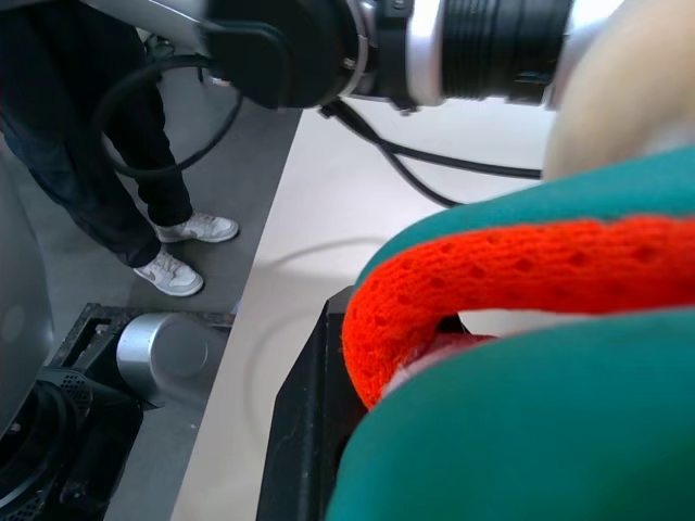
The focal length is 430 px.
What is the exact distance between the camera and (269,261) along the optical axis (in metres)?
0.356

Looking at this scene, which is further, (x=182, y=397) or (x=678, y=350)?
(x=182, y=397)

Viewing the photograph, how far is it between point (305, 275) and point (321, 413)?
28.4cm

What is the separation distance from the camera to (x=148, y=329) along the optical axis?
34.9 cm

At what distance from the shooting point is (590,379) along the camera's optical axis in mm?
45

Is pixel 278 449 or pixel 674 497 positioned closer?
pixel 674 497

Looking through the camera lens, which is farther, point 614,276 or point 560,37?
point 560,37

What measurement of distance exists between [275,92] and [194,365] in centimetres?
24.0

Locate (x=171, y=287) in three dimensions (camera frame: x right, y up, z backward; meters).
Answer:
(-0.451, -0.072, -1.123)

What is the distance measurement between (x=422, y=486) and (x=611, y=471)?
2.0cm

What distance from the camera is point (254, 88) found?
0.634 feet

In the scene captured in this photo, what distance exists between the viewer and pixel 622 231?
0.046m

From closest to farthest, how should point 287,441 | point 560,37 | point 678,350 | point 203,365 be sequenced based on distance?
point 678,350 < point 287,441 < point 560,37 < point 203,365

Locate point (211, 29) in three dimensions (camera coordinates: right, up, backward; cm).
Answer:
(-5.4, 9.5, -17.4)

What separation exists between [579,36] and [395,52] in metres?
0.071

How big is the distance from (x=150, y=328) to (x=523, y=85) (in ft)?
1.039

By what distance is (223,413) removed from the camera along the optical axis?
0.330m

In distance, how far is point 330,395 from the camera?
6.2 centimetres

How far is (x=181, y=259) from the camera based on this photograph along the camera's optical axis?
4.030 feet

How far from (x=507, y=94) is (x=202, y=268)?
111.9 cm

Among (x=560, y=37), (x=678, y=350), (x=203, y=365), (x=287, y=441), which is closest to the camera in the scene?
(x=678, y=350)

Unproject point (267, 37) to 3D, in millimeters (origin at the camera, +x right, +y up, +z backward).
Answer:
(-30, 90, -171)

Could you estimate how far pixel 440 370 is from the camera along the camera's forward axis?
0.175 feet
